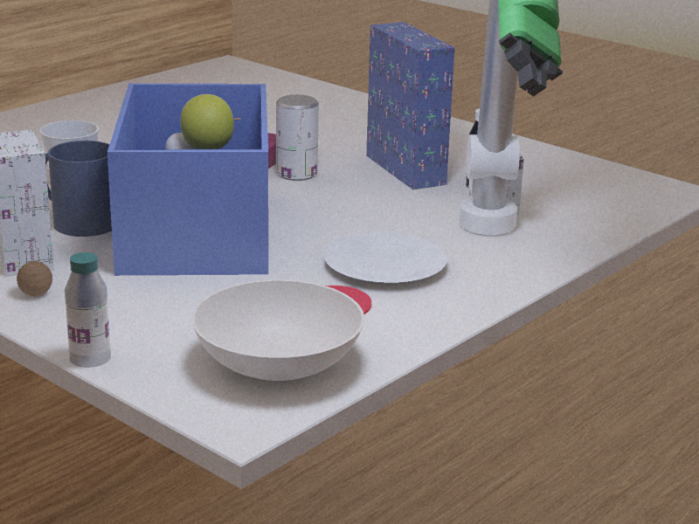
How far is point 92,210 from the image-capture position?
176.0cm

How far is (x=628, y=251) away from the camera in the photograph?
1786 mm

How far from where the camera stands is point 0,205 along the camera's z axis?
5.275ft

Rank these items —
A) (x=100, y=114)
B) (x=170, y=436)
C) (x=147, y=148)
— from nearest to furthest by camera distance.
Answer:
(x=170, y=436) → (x=147, y=148) → (x=100, y=114)

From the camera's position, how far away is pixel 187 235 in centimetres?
164.2

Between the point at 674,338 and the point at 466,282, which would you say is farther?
the point at 674,338

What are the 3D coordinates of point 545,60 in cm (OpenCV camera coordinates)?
(22.7, -23.3, 147.7)

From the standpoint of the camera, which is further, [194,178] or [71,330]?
[194,178]

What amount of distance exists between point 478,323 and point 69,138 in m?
0.70

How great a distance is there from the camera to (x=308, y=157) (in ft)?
6.49

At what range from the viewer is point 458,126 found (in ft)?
7.41

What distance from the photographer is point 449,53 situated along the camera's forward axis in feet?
6.23

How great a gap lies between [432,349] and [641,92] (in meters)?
4.41

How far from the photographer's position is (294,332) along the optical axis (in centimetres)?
150.7

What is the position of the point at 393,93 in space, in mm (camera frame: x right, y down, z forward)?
(68, -260, 1975)

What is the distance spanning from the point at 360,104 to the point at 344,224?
0.58 meters

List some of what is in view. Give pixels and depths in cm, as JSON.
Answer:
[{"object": "mug", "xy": [79, 188], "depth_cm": 174.2}, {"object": "bottle", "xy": [86, 313], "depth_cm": 140.8}]

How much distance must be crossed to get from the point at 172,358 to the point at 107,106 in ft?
3.19
